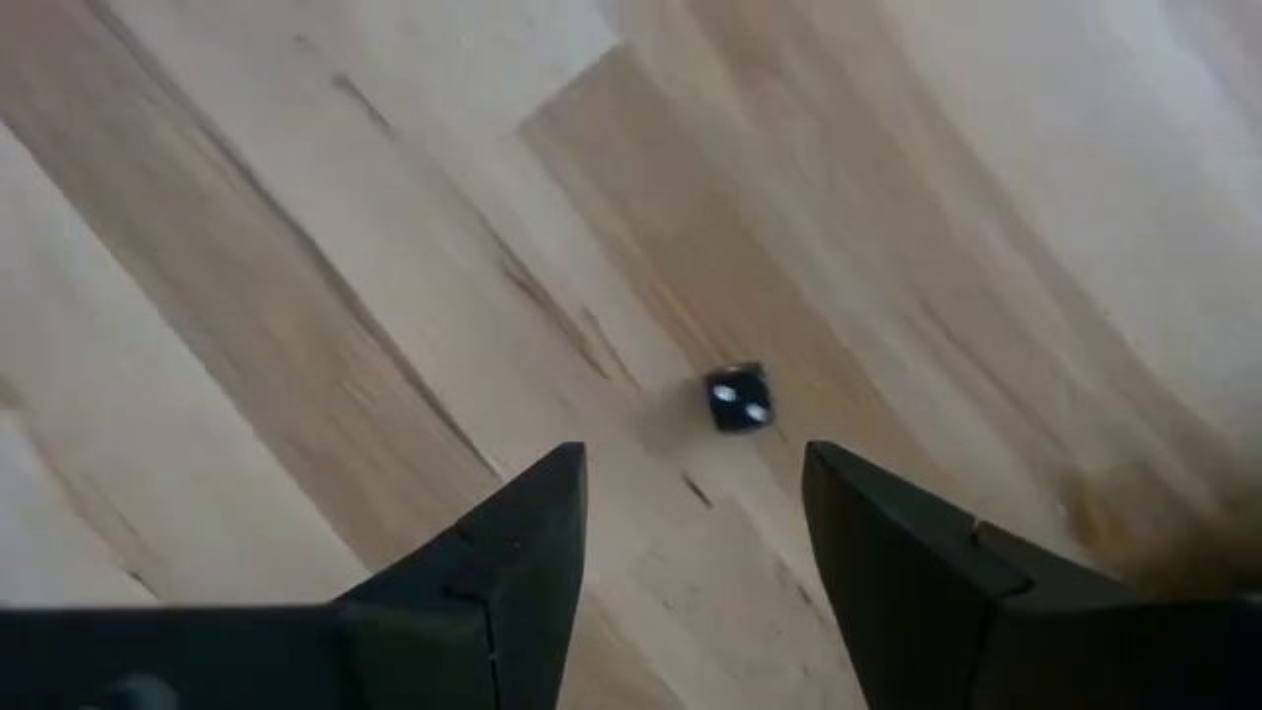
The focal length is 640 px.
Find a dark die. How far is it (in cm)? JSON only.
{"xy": [736, 401], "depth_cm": 14.8}
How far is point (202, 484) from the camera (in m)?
0.170
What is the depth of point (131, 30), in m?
0.155
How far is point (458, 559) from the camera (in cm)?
6.6
